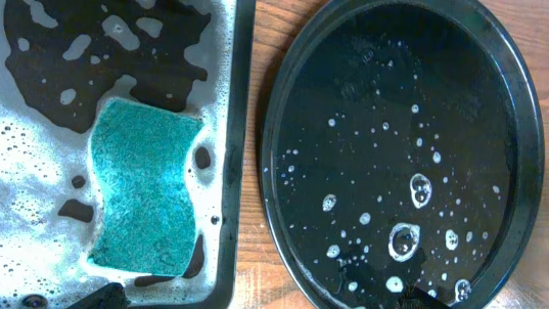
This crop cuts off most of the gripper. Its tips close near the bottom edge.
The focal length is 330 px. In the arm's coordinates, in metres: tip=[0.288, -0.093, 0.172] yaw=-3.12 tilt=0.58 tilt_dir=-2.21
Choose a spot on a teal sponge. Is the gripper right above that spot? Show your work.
Teal sponge: pixel (142, 189)
Going straight down, the gripper lands at: (180, 228)
Gap right in the image ~ -0.026 m
Gap up in the image ~ 0.028 m
Image right, in the arm's axes = (cos(yaw), sin(yaw)) = (cos(-3.12), sin(-3.12)) = (-1.000, -0.022)
Image up, in the arm's axes = (-sin(yaw), cos(yaw)) = (0.022, -1.000)
Move = gap right * image right + gap up * image up = -0.026 * (-1.000, -0.022) + 0.028 * (0.022, -1.000) = (0.027, -0.027) m
New position = tip + move = (0.288, -0.093) + (0.027, -0.027) = (0.315, -0.120) m
Distance to move = sqrt(0.027**2 + (-0.027)**2) = 0.038 m
Lined up (within 0.02 m)? 0.038 >= 0.02, so no
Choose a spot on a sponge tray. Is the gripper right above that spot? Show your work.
Sponge tray: pixel (209, 303)
Going straight down, the gripper lands at: (180, 228)
Gap right in the image ~ 0.025 m
Gap up in the image ~ -0.063 m
Image right, in the arm's axes = (cos(yaw), sin(yaw)) = (cos(-3.12), sin(-3.12)) = (-1.000, -0.022)
Image up, in the arm's axes = (-sin(yaw), cos(yaw)) = (0.022, -1.000)
Move = gap right * image right + gap up * image up = 0.025 * (-1.000, -0.022) + (-0.063) * (0.022, -1.000) = (-0.026, 0.062) m
New position = tip + move = (0.288, -0.093) + (-0.026, 0.062) = (0.262, -0.031) m
Distance to move = sqrt((-0.026)**2 + 0.062**2) = 0.067 m
Lined up (within 0.02 m)? 0.067 >= 0.02, so no
